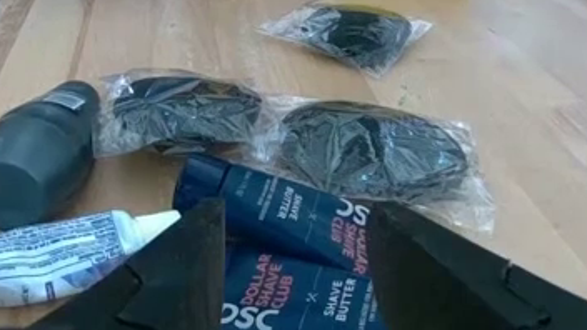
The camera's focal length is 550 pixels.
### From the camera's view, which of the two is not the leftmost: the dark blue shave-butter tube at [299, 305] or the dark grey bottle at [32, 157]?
the dark blue shave-butter tube

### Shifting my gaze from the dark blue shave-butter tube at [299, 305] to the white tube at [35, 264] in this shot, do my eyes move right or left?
left

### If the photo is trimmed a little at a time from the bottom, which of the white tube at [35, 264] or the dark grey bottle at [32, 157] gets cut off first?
the white tube

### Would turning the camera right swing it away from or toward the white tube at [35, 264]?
away from

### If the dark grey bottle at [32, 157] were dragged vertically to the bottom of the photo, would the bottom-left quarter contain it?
yes

